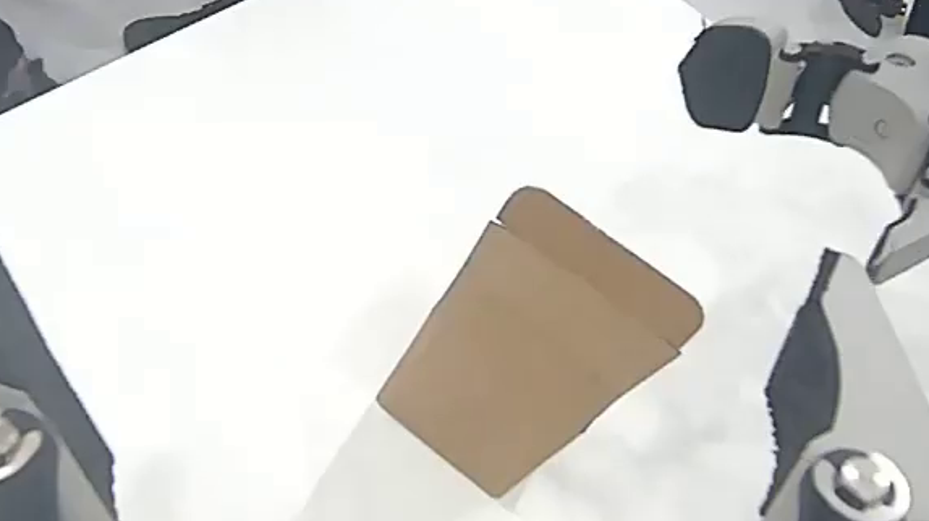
What's the grasp width for the small brown cardboard carton at pixel (549, 322) (m)? Roughly is fine.

0.08 metres

Camera distance of the small brown cardboard carton at pixel (549, 322) (m)? Roughly is fine.

0.30 metres

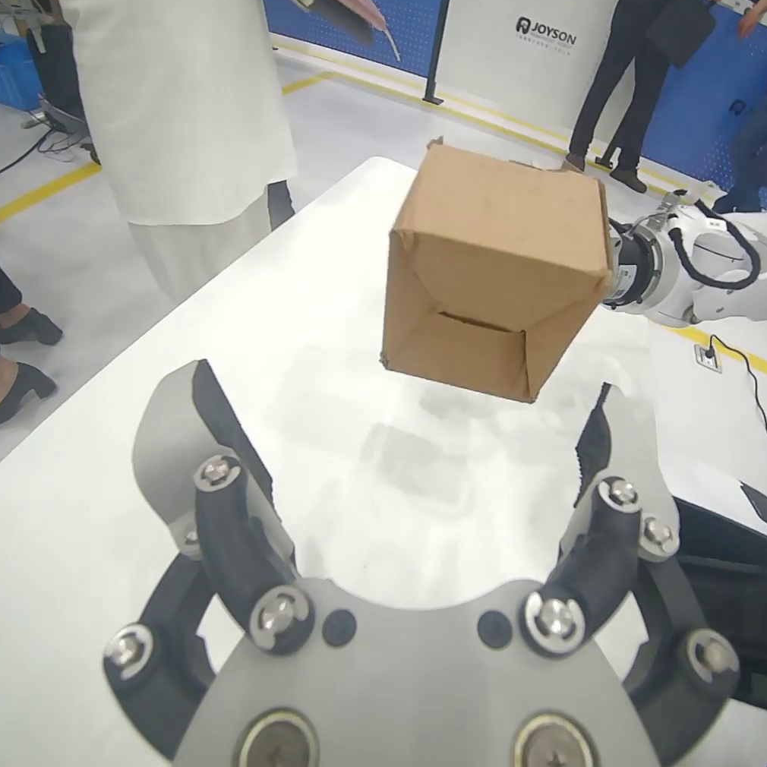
Camera distance of the small brown cardboard carton (m)? Roughly is fine.

0.12 metres

